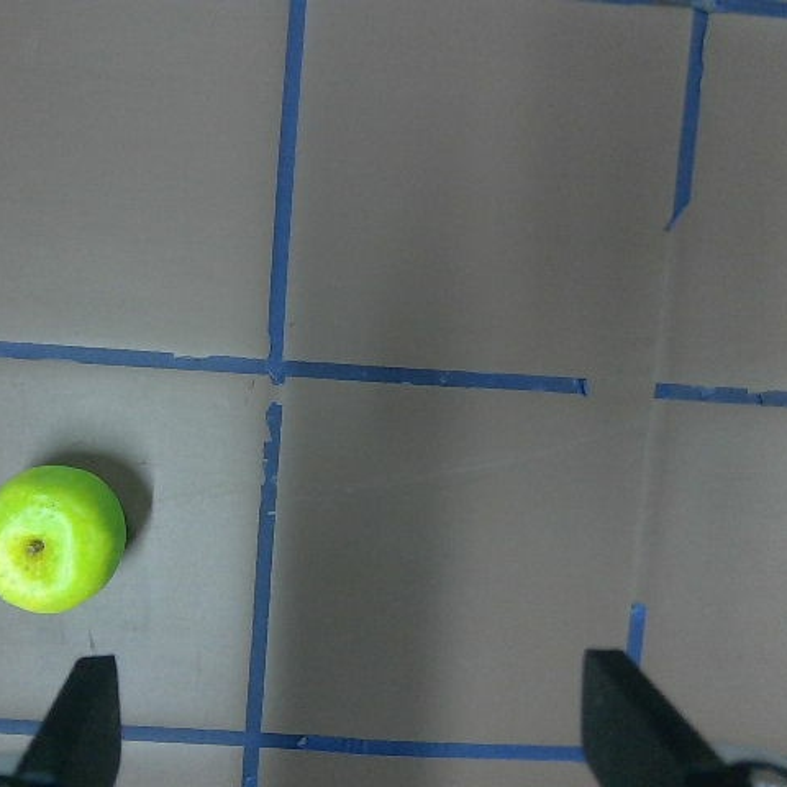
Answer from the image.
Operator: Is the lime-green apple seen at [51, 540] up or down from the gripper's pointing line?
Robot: The gripper should go down.
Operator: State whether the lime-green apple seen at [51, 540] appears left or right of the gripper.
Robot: Left, I think.
